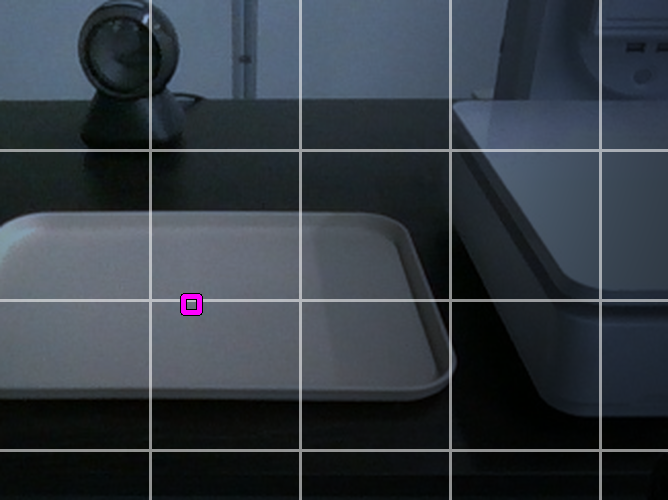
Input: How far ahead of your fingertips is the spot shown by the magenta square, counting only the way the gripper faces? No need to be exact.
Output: 38 cm
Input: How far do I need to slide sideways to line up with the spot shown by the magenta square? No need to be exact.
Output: 4 cm to the left
